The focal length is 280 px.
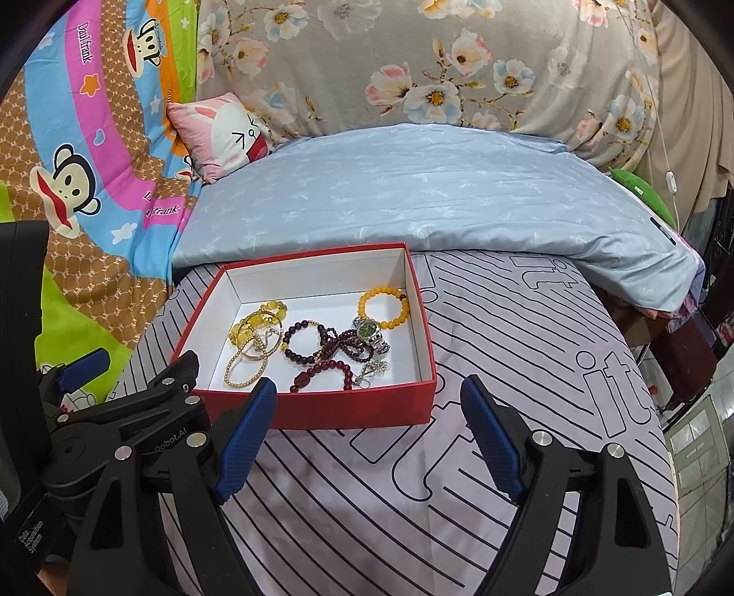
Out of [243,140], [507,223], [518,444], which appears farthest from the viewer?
[243,140]

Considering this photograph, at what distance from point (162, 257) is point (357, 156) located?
0.592m

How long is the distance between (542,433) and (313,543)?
7.31 inches

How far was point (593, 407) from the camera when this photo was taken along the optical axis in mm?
197

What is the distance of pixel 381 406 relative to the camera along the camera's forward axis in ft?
0.643

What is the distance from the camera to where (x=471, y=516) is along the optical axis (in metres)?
0.159

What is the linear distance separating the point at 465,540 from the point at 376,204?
0.476 meters

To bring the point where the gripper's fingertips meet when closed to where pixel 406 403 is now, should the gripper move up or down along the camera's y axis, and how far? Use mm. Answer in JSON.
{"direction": "down", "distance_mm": 32}

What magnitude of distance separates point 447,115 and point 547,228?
2.622ft

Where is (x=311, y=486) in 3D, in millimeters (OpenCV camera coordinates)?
(-45, 141, 191)

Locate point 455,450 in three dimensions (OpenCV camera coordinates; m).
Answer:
(0.070, 0.115, 0.202)

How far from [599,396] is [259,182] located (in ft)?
2.643

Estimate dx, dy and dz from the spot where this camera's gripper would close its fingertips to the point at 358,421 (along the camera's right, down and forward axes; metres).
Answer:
(-0.009, 0.053, 0.085)

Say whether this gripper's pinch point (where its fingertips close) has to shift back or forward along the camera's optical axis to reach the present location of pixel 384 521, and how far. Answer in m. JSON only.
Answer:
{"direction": "forward", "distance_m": 0.038}

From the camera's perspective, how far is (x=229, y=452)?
0.069m

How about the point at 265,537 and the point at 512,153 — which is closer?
the point at 265,537

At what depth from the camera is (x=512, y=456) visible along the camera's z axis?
0.224ft

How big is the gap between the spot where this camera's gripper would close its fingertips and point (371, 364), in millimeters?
142

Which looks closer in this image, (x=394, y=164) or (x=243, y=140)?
(x=394, y=164)

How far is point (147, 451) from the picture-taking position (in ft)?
0.228

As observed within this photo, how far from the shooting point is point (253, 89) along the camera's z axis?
803mm

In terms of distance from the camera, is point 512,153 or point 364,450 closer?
point 364,450

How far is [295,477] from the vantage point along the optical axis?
19.6 cm

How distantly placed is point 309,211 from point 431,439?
41.6 cm

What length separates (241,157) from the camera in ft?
2.690

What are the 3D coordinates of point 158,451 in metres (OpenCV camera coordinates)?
(-0.078, 0.053, 0.074)

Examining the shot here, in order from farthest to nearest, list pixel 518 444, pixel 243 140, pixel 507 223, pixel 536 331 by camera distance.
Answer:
1. pixel 243 140
2. pixel 507 223
3. pixel 536 331
4. pixel 518 444
